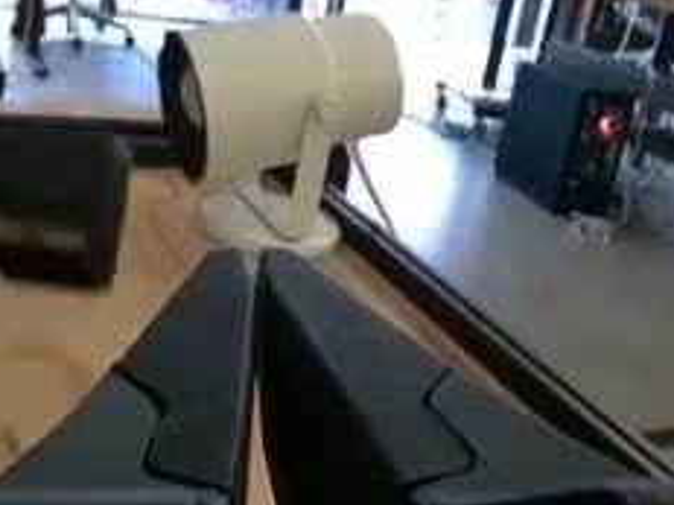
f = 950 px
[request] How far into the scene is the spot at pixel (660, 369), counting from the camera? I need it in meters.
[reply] 2.579
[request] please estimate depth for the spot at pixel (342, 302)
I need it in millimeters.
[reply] 92
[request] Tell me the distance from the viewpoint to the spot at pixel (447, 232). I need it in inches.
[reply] 125.0
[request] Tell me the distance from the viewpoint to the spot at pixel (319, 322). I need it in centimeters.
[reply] 8.7
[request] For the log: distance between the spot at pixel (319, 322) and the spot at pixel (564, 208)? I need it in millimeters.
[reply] 3485
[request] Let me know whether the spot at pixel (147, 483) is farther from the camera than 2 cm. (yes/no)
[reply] Yes.
